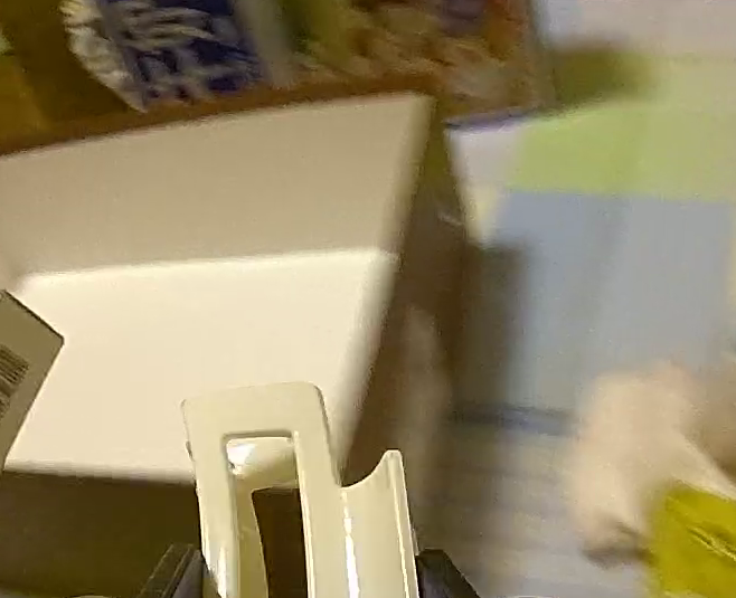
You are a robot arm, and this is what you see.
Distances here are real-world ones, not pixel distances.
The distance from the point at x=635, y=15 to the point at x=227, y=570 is 64cm.
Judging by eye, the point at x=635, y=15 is 66cm from the camera.
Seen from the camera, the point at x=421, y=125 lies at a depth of 38cm.
